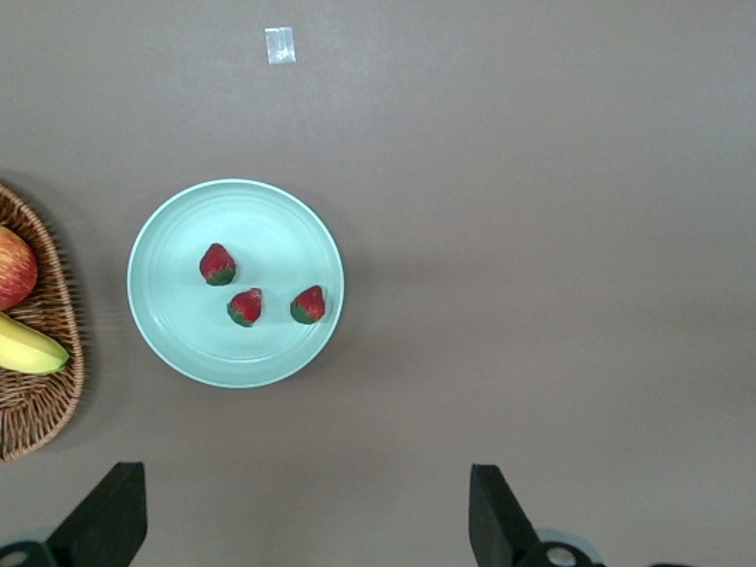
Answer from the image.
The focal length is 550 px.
Is it false that the red strawberry at column 218, row 265 is smaller than the pale mint plate at column 285, row 251 in real life?
(A) yes (B) no
(B) no
If the left arm grips the red strawberry at column 218, row 265 across its width and the right arm grips the pale mint plate at column 285, row 251 the same way, which arm's gripper is open wider, right arm or left arm?
(A) right arm (B) left arm
(A) right arm
Which way should a virtual pan shift the view, left or right, so that the wicker basket at column 23, row 410 drifts toward the centre?
(A) right (B) left
(B) left
Relative to the red strawberry at column 218, row 265, is the camera's pointing error a rightward one?
(A) yes (B) no
(A) yes
